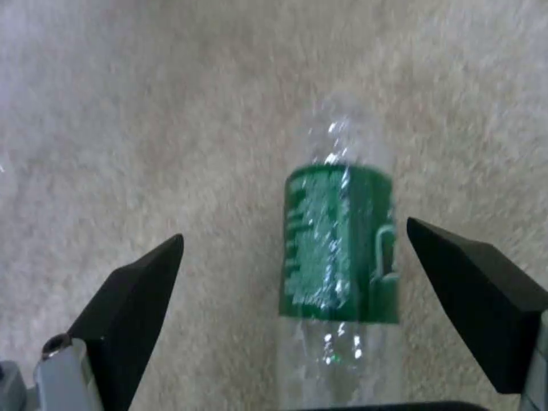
the green label seen at [338, 245] depth (from camera)	0.118 metres.
the spot at [523, 319] depth value	0.071 metres.
the spot at [47, 369] distance from lens	0.062 metres.
larger camera distance the spot at [32, 40] or the spot at [4, 172]	The spot at [32, 40].
the spot at [503, 365] or the spot at [65, 266] nearer camera	The spot at [503, 365].
measured depth of the spot at [303, 378]	0.121 metres.
3D distance between the spot at [503, 365] and the green label seen at [338, 245]	0.059 metres.
